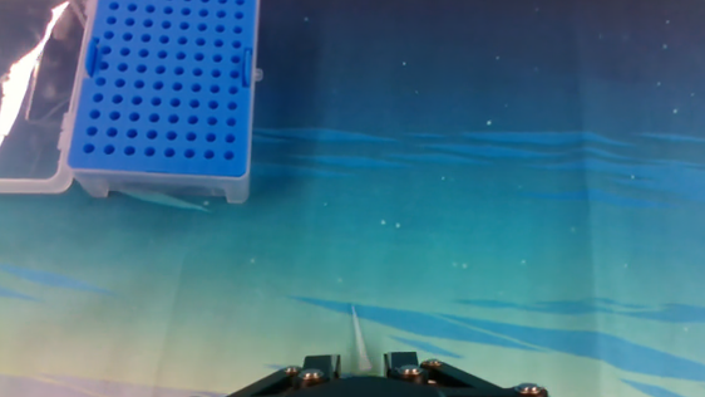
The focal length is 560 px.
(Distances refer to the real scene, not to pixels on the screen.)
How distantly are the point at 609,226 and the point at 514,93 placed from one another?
99 mm

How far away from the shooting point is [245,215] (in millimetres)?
302

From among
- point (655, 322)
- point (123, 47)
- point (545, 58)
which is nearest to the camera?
point (123, 47)

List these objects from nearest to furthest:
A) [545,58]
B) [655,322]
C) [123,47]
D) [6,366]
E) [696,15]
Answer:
[6,366], [123,47], [655,322], [545,58], [696,15]

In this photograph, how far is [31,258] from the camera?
278mm

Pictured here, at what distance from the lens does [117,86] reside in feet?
0.934

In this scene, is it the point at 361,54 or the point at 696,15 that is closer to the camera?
the point at 361,54

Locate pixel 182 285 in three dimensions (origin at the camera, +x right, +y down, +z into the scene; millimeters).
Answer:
(-85, 43, 284)

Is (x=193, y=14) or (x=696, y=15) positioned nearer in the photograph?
(x=193, y=14)

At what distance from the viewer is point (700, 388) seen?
0.990 feet

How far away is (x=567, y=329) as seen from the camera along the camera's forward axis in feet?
0.994

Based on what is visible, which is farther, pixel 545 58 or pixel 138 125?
pixel 545 58

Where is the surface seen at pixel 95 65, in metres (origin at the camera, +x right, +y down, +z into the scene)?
(-0.126, -0.065, 0.286)

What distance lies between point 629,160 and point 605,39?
0.089 metres

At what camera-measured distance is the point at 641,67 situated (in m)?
0.377

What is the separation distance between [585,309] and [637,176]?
0.095m

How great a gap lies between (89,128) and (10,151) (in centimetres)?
5.3

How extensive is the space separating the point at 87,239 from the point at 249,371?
104mm

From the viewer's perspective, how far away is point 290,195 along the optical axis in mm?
310

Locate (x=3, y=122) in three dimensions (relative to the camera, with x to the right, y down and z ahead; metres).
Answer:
(-0.180, -0.039, 0.298)

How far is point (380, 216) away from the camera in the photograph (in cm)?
31.2

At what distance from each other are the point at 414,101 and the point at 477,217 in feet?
0.264

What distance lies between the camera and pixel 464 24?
14.55 inches
